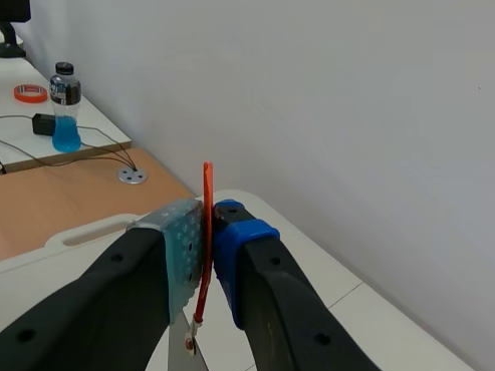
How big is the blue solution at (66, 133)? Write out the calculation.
Actual size ~ 9.0 cm
Opposite edges: (66, 116), (66, 151)
Size in the image = 151 - 116 = 35 px
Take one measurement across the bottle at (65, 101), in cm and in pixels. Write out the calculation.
Actual size ~ 22.5 cm
Opposite edges: (65, 62), (65, 151)
Size in the image = 151 - 62 = 89 px
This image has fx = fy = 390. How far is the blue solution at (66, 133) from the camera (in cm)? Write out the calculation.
Distance = focal length * actual size / size in the image = 390 * 9.0 / 35 = 100.3 cm
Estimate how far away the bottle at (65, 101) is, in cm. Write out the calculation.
Distance = focal length * actual size / size in the image = 390 * 22.5 / 89 = 98.6 cm
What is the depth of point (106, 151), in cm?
107.5
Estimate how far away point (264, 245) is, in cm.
9.9
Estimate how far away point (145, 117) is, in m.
1.081
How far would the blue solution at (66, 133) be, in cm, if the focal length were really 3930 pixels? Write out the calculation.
Distance = focal length * actual size / size in the image = 3930 * 9.0 / 35 = 1010.6 cm
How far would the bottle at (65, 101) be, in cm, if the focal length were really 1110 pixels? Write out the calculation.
Distance = focal length * actual size / size in the image = 1110 * 22.5 / 89 = 280.6 cm
